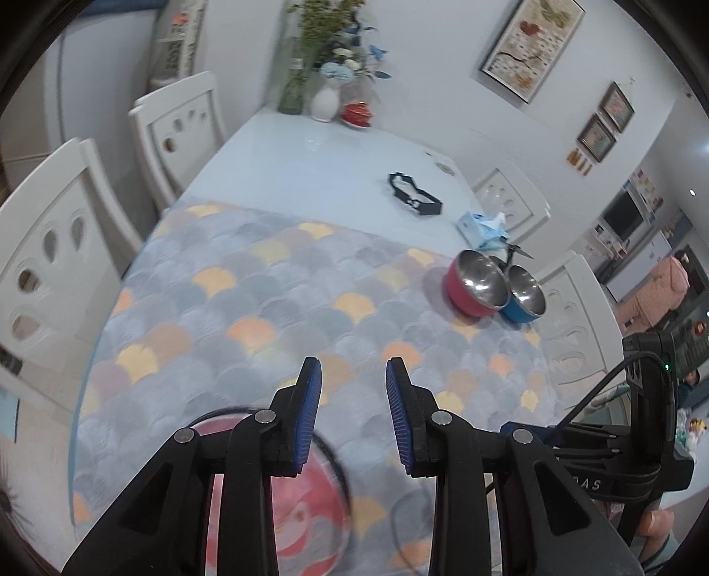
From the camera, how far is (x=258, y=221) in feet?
1.295

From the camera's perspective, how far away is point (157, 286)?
0.278 m

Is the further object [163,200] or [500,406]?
[163,200]

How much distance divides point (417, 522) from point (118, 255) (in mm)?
624

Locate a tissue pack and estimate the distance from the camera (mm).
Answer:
(483,226), 572 mm

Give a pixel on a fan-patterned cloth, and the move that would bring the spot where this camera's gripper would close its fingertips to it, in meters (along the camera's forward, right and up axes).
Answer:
[266,288], offset (0.206, -0.108, 0.044)

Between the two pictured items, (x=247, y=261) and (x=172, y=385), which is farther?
(x=247, y=261)

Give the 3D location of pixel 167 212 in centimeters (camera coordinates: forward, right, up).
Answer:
(34.5, -29.1, 13.2)

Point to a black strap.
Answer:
[414, 197]

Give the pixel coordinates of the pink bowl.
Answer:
[473, 289]

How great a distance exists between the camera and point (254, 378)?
0.876 feet

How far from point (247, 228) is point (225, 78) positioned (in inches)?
24.80

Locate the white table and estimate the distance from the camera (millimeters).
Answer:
(319, 169), 578 millimeters

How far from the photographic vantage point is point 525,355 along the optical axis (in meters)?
0.426

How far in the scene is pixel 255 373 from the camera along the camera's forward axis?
0.889 ft

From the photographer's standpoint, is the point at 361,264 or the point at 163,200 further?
the point at 163,200

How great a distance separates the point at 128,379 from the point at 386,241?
43.5cm

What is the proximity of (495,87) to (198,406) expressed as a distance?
1245mm

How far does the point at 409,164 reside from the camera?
774 mm

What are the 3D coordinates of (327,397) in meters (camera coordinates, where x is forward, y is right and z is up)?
(0.283, -0.026, -0.111)

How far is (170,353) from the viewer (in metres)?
0.245

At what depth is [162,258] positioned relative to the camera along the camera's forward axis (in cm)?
30.1
